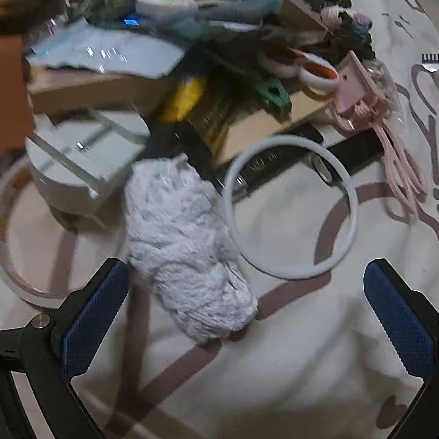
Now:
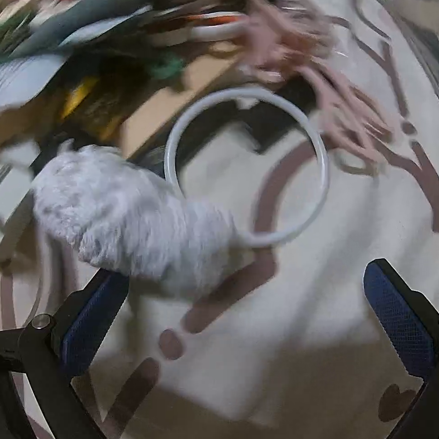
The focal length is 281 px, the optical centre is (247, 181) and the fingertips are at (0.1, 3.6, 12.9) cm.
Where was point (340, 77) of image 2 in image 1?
[398, 140]
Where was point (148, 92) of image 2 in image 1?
[249, 107]
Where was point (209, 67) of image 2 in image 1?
[304, 104]
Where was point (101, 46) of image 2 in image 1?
[209, 50]
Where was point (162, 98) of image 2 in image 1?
[264, 119]
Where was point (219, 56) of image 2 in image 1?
[311, 96]
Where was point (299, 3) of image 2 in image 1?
[377, 67]
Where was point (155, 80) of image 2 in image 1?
[269, 103]
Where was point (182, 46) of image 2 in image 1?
[288, 80]
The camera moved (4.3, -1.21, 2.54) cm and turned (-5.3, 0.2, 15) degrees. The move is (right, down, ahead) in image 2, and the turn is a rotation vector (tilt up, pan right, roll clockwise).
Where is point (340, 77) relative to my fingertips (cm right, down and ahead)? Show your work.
Match in image 1: (398, 140)
Lens distortion: too large to triangulate
Estimated depth ~ 16.5 cm
Right of the camera ~ 6.0 cm
Down from the camera ~ -6.7 cm
From the fingertips = (right, down, depth) - fingertips = (6.0, -6.7, 16.5) - (0.1, 3.6, 12.9) = (5.9, -10.3, 3.6) cm
Between the fingers? no
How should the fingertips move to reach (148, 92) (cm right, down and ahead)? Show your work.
Match in image 1: (249, 107)
Lens distortion: too large to triangulate
Estimated depth ~ 14.1 cm
Right of the camera ~ -5.4 cm
Down from the camera ~ -4.8 cm
From the fingertips = (right, down, depth) - fingertips = (-5.4, -4.8, 14.1) - (0.1, 3.6, 12.9) = (-5.5, -8.4, 1.2) cm
Between the fingers? no
